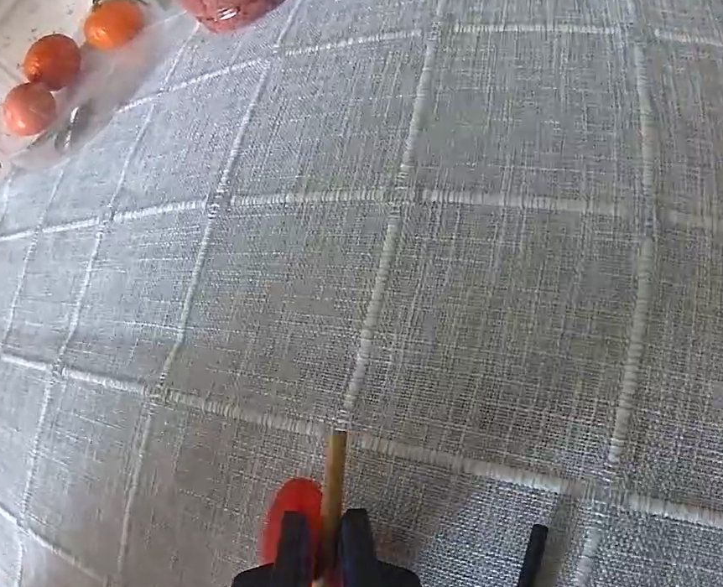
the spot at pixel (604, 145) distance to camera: 13.0 centimeters.
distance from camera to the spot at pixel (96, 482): 16.2 centimeters.
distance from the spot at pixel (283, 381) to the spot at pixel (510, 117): 10.3 centimeters.
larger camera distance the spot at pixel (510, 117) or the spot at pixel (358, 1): The spot at pixel (358, 1).
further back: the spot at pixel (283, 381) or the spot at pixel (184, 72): The spot at pixel (184, 72).
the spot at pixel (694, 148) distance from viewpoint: 11.9 centimeters.
